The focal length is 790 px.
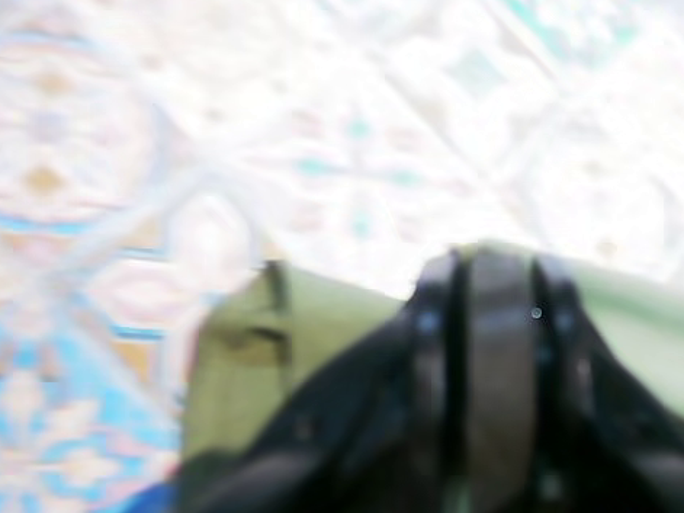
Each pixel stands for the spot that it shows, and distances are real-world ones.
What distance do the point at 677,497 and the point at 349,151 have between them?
306mm

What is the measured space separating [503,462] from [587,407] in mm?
13

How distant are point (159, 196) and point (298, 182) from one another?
56mm

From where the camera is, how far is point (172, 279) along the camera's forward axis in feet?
1.062

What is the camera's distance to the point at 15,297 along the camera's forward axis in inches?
12.19

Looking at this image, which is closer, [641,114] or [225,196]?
[225,196]

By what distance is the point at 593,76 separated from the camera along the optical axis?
16.42 inches

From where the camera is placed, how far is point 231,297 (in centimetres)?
32.5

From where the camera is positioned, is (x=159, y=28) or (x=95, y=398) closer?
(x=95, y=398)

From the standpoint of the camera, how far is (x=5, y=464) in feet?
0.930

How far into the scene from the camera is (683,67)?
17.11 inches

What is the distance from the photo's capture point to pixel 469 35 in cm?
41.0

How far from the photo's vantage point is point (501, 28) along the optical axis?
0.417 meters

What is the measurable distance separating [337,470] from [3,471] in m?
0.235

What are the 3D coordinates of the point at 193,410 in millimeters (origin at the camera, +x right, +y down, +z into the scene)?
(-53, 58, 302)

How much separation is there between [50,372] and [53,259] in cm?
4.4

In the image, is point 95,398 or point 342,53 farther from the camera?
point 342,53

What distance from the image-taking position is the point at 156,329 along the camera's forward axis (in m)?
0.314

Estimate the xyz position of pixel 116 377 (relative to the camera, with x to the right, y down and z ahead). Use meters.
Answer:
(-0.079, 0.045, 0.303)

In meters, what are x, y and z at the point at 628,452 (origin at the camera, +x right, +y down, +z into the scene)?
(0.030, 0.020, 0.077)

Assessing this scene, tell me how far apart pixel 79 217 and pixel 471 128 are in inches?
6.96
